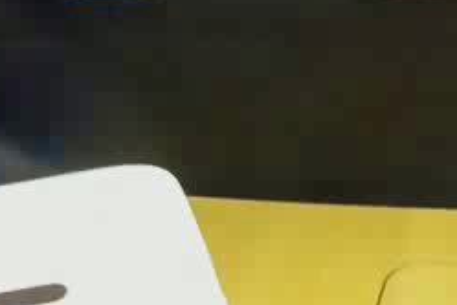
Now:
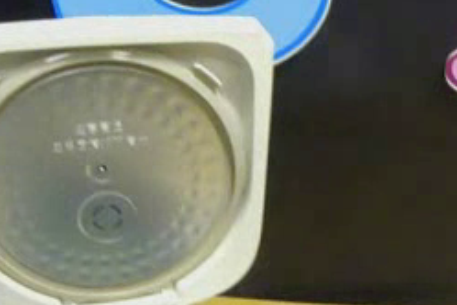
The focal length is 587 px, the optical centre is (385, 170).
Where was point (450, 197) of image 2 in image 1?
[383, 95]
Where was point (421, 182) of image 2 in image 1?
[352, 81]
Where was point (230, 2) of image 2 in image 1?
out of view
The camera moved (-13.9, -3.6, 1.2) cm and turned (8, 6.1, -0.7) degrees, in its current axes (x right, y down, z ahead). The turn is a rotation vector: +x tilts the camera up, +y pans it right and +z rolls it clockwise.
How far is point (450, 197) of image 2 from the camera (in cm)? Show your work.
In image 1: (383, 95)
Lens distortion: too large to triangulate
Estimated depth ≈ 62.5 cm
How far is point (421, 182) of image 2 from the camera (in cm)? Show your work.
In image 1: (352, 81)
Lens distortion: too large to triangulate
Estimated depth ≈ 61.3 cm
